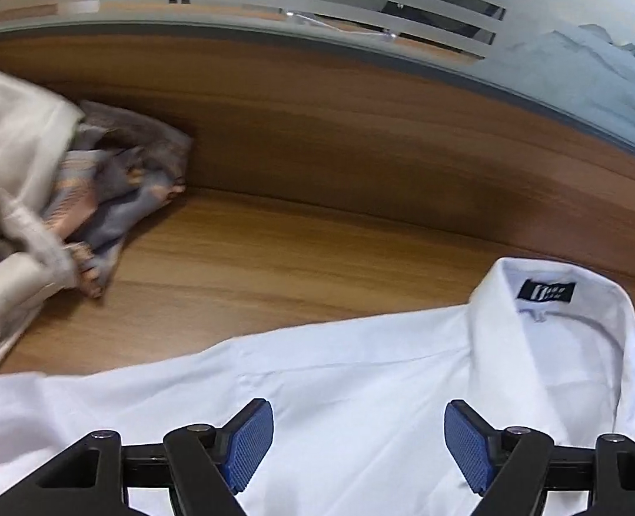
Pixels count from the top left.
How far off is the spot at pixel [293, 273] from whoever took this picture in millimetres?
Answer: 323 millimetres.
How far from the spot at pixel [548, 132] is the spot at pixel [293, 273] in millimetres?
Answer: 232 millimetres.
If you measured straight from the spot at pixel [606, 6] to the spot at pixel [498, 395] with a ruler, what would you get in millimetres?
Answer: 290 millimetres.
